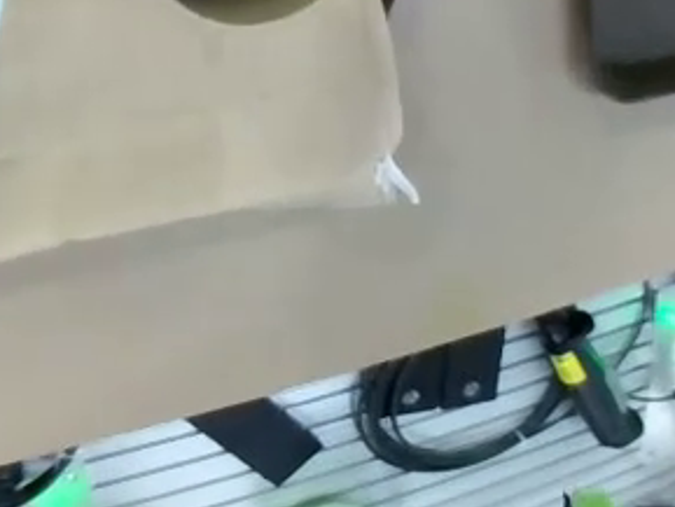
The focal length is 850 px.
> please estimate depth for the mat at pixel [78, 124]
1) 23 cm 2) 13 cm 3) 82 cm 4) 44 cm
4) 44 cm
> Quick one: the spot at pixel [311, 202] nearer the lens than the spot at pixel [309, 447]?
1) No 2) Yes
2) Yes
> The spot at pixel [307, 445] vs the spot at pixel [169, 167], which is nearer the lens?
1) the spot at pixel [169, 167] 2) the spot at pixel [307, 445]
1) the spot at pixel [169, 167]
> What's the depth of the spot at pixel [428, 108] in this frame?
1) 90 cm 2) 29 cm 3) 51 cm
3) 51 cm
